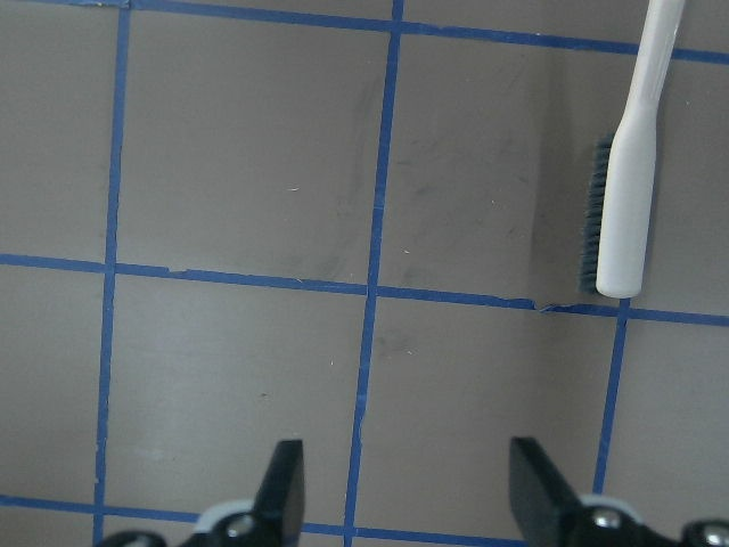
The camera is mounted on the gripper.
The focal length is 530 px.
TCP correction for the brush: 193 millimeters right / 103 millimeters up
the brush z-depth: 431 millimeters
